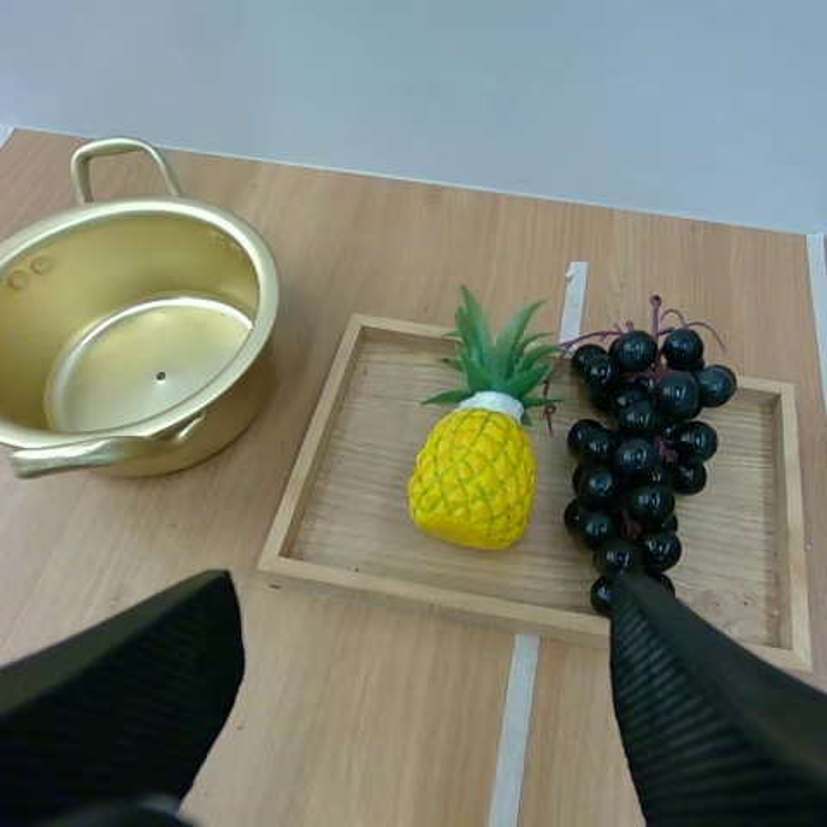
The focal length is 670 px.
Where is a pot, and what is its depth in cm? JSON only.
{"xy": [107, 335], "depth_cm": 40.4}
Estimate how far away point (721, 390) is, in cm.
33.7
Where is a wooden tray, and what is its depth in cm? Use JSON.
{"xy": [345, 538], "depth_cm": 34.5}
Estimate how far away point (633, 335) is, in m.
0.35
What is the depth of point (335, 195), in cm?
48.6
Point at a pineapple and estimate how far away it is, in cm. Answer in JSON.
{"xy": [471, 486], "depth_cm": 29.9}
